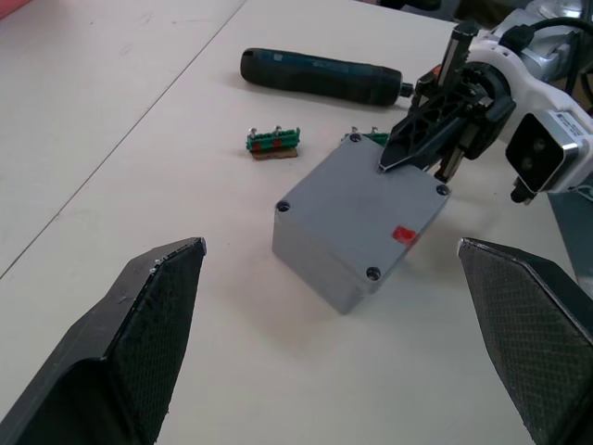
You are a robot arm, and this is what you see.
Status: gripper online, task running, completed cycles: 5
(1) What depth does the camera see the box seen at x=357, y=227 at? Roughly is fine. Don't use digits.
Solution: twenty centimetres
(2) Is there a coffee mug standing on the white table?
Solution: No, there isn't.
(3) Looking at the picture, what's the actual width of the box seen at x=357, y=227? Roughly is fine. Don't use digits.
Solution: seven centimetres
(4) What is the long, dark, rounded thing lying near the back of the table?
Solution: It looks like a cordless electric screwdriver.
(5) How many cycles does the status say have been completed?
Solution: 5 cycles
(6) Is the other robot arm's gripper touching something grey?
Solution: Yes, it is.
